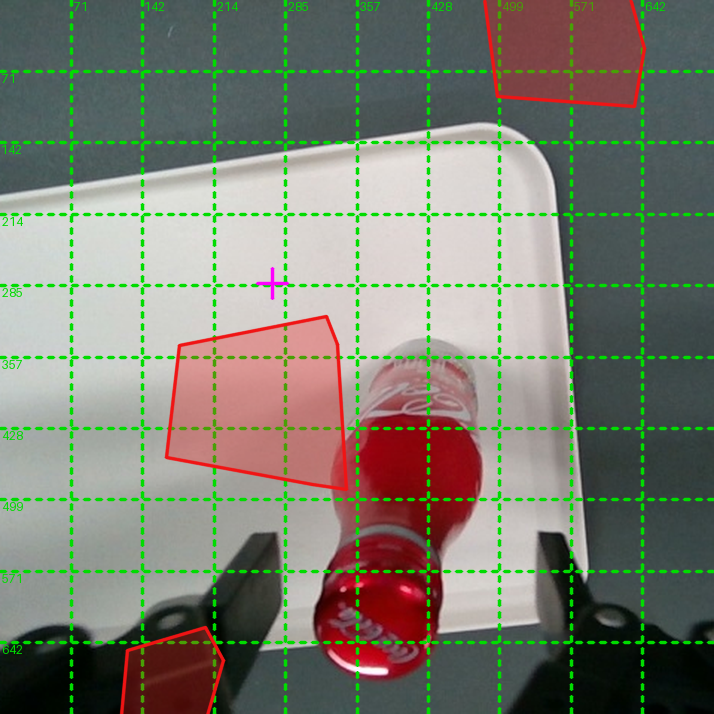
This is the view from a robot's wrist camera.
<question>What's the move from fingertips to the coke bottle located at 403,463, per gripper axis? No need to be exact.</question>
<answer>0 centimeters right, then 2 centimeters up, then 1 centimeter forward</answer>
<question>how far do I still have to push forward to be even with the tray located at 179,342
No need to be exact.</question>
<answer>15 centimeters</answer>
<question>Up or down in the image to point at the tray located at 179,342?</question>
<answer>up</answer>
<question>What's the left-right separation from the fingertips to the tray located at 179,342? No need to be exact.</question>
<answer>13 centimeters left</answer>
